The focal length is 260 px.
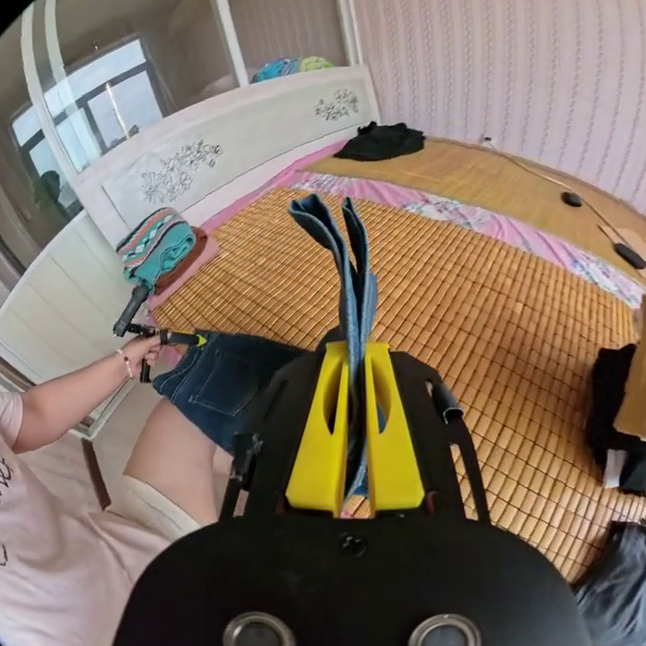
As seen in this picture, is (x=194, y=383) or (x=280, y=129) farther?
(x=280, y=129)

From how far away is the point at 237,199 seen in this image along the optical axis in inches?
49.94

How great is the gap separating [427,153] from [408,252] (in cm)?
94.7

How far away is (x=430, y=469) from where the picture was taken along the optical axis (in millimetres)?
58

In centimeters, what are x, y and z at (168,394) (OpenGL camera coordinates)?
(-36.5, -15.8, -53.9)

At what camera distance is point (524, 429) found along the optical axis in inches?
14.01

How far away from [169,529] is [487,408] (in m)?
0.61

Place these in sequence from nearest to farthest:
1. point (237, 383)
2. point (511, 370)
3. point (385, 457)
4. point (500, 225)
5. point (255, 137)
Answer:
point (385, 457) < point (511, 370) < point (237, 383) < point (500, 225) < point (255, 137)

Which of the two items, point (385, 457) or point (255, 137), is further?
point (255, 137)

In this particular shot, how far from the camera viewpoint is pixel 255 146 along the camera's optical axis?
1185mm

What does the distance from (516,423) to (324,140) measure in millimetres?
1722

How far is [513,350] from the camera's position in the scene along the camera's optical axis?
45.6cm

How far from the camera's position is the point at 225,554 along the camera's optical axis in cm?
3.9

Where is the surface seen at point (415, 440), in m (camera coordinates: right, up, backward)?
(0.026, -0.034, -0.067)

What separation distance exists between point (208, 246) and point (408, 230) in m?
0.71

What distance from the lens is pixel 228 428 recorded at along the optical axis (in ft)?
1.62

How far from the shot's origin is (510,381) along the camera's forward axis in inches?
16.55

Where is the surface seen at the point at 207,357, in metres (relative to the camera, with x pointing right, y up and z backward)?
(-0.283, -0.079, -0.600)

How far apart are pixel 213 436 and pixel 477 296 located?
27.31 inches

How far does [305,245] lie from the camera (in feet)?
2.75

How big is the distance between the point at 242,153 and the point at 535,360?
1489 mm

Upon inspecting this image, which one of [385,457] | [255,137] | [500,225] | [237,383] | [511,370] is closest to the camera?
[385,457]

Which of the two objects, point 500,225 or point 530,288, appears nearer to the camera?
point 530,288
